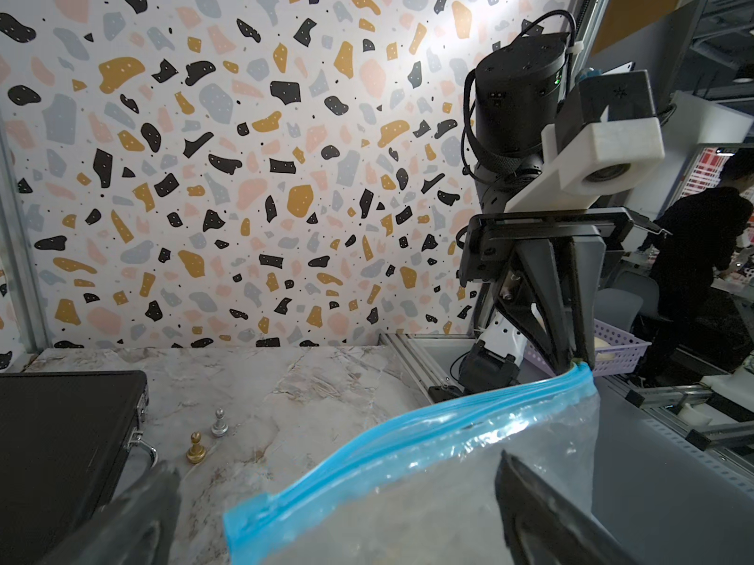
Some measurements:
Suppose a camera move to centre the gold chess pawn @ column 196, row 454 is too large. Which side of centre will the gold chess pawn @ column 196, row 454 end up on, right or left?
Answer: right
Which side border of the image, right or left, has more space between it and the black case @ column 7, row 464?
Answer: right
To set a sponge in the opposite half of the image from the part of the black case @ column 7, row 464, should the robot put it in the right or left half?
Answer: right
